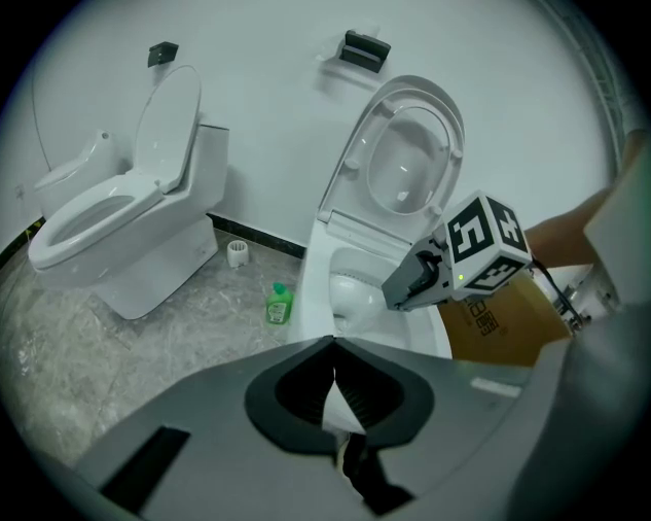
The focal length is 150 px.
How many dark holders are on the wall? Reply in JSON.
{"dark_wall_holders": 2}
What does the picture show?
A wrist or gripper camera looks over a room with white toilets, a green bottle on a grey floor, and a device with black-and-white markers above an open toilet.
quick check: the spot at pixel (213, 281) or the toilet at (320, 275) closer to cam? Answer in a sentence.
The nearer one is the toilet at (320, 275).
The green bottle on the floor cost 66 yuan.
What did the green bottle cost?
The green bottle cost 66 yuan.
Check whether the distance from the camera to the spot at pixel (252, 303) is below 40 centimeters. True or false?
false
